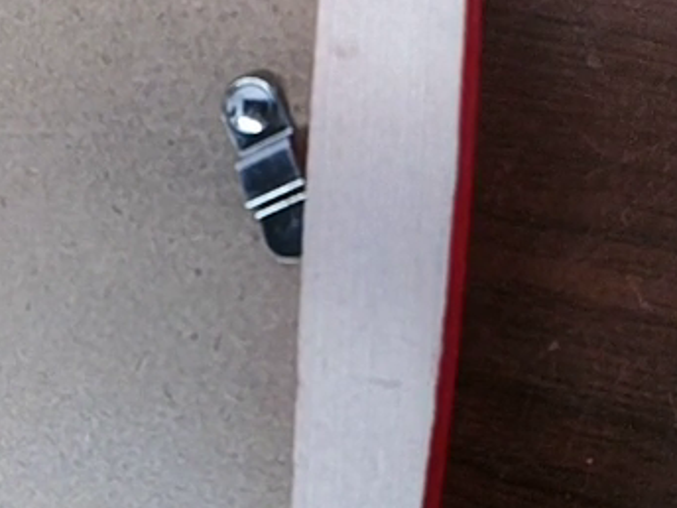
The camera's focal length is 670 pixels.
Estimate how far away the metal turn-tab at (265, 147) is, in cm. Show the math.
True size ≈ 2.5 cm
Opposite edges: (248, 73), (293, 261)
Apparent size = √((293 − 248)² + (261 − 73)²) = 193 px
Depth = focal length × true size ÷ apparent size = 670 × 2.5 ÷ 193 = 8.7 cm
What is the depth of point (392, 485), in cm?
7.4
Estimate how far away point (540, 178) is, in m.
0.078
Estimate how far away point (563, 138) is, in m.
0.076
